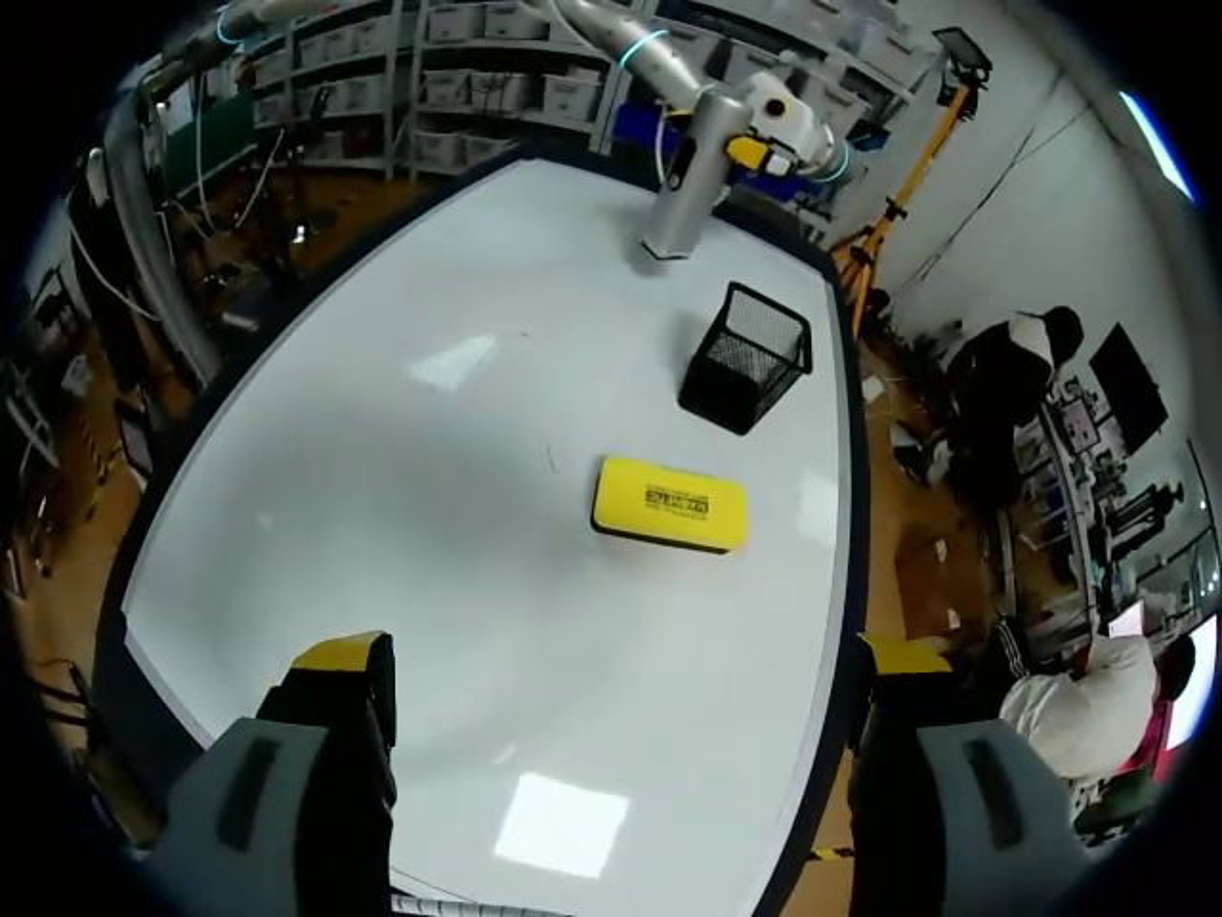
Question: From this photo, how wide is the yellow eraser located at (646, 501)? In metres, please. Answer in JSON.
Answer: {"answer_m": 0.052}

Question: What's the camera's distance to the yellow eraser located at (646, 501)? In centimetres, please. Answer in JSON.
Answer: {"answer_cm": 27.4}

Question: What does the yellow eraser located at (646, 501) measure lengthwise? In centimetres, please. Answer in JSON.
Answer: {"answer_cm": 10.8}

